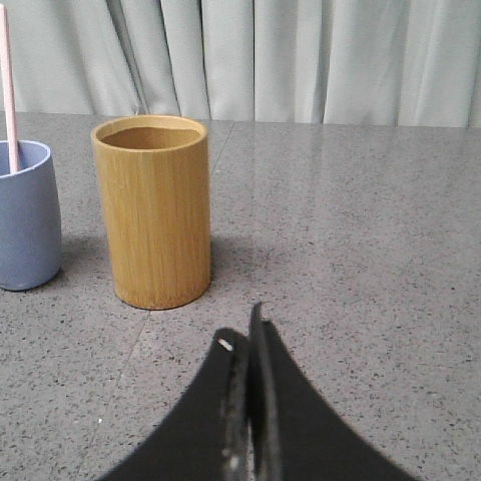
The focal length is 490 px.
**Question:** How wide does the yellow-brown bamboo cylinder at <152, 162> measure? A rough figure will do. Tell me briefly.
**Answer:** 8 cm, roughly.

**Question:** What's your best estimate of how long the yellow-brown bamboo cylinder at <152, 162> is? A rough figure will do. Answer in a sentence.
**Answer:** It's 15 cm long.

**Question:** Determine the distance from the yellow-brown bamboo cylinder at <152, 162> to the pale pink chopstick at <14, 140>. A rough figure will do. Tell me briefly.
**Answer:** ~14 cm

**Question:** Tell me: the pale pink chopstick at <14, 140> or the yellow-brown bamboo cylinder at <152, 162>, which is nearer the camera? Answer in a sentence.
**Answer:** That's the yellow-brown bamboo cylinder.

